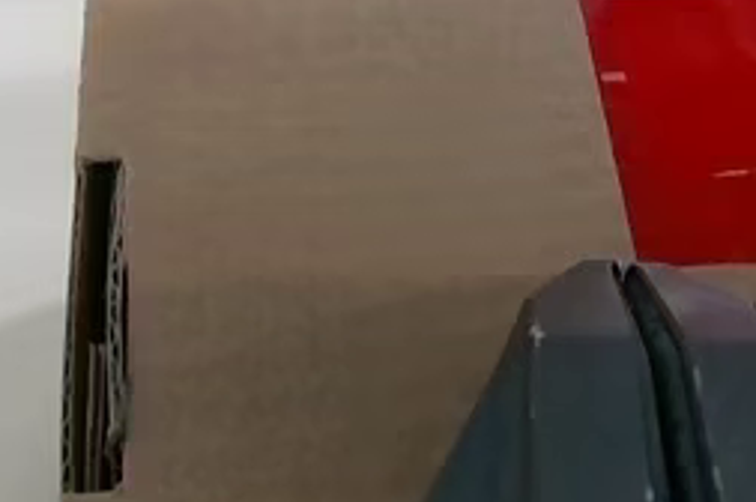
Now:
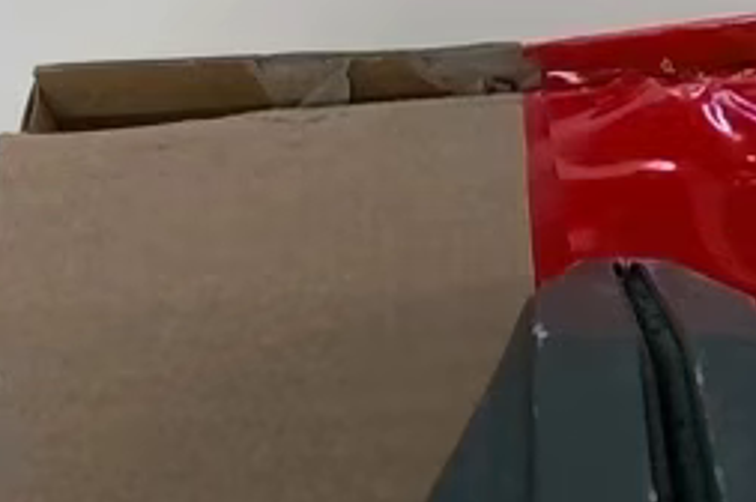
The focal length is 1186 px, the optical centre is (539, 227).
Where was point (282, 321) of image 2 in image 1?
[370, 125]
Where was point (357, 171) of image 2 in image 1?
[422, 2]
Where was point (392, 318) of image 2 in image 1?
[468, 119]
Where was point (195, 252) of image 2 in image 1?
[286, 71]
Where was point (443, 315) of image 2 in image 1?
[513, 115]
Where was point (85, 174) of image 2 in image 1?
[176, 10]
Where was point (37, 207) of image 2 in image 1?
[136, 39]
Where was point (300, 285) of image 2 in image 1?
[382, 96]
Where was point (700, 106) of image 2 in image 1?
out of view
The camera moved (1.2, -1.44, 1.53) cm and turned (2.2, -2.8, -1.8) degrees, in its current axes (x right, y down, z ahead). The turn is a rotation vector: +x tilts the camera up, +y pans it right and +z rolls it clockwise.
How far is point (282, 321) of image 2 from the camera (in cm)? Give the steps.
In image 1: (370, 125)
Lens distortion: small
With the camera's turn undone = (370, 125) rotated by (-2.2, 2.8, 1.8) degrees = (432, 167)
Disparity in y = 167 - 321 = -154 px
Pixels from centre = 167 - 227 = -60 px
Depth = (focal length * move down - pixels from centre * move ahead) / disparity = (1186 * (-1.44) - (-60) * 1.53) / (-154) = (-1707.84 - (-91.8)) / (-154) = -1616.04 / (-154) = 10.5 cm
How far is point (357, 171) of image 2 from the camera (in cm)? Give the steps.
In image 1: (422, 2)
Lens distortion: small
With the camera's turn undone = (422, 2) rotated by (-2.2, 2.8, 1.8) degrees = (487, 47)
Disparity in x = 487 - 357 = 130 px
Pixels from centre = 487 - 539 = -52 px
Depth = (focal length * move right - pixels from centre * move ahead) / disparity = (1186 * 1.2 - (-52) * 1.53) / 130 = (1423.2 - (-79.56)) / 130 = 1502.76 / 130 = 11.6 cm
